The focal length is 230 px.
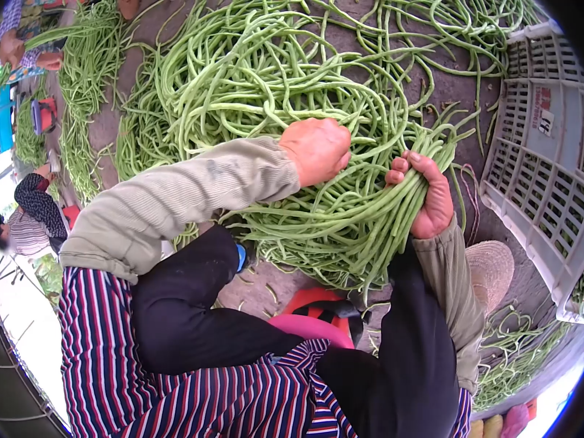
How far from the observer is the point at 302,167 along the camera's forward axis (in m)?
0.24

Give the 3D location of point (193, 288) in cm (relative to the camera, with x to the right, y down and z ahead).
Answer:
(-11.9, 8.5, 24.5)

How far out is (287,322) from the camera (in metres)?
0.47

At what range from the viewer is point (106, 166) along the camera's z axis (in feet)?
2.13

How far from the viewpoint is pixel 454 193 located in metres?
0.38

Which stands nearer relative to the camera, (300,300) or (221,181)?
(221,181)

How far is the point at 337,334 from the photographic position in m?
0.46

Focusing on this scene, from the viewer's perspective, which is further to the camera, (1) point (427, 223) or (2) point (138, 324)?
(1) point (427, 223)

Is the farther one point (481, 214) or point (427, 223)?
point (481, 214)

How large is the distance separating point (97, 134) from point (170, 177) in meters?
0.81

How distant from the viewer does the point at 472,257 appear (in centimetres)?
41.2

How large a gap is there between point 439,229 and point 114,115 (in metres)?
0.92

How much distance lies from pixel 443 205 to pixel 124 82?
0.86 meters

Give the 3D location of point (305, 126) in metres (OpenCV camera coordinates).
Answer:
(0.017, -0.109, 0.251)

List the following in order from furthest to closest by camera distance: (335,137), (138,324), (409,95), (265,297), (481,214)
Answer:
(265,297), (481,214), (409,95), (335,137), (138,324)

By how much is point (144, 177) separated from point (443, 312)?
14.84 inches

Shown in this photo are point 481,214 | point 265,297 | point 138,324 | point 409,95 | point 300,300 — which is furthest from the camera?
point 265,297

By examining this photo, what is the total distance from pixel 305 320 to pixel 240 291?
339mm

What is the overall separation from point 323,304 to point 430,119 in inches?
18.89

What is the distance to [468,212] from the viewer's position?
1.268 feet

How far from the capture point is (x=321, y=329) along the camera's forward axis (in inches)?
17.81

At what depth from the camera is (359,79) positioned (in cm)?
33.6

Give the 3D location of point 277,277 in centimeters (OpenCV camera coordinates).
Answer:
(-3.9, 16.8, 63.3)
